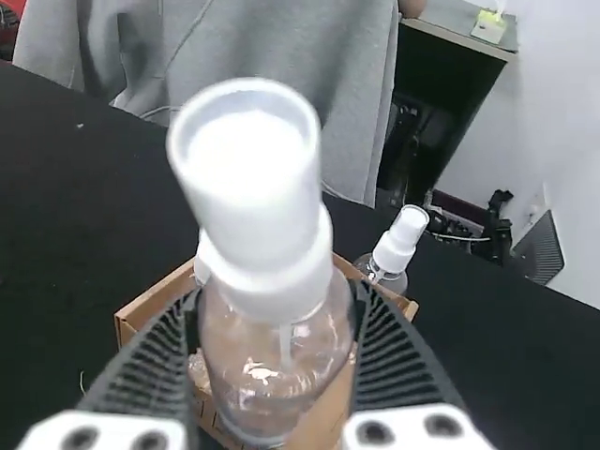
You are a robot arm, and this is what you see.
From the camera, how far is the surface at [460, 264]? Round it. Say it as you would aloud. seventeen inches
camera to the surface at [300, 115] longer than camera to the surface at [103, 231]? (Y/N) N
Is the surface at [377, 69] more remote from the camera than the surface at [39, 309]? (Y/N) Y
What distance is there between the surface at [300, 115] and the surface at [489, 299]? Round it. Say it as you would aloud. fifteen inches
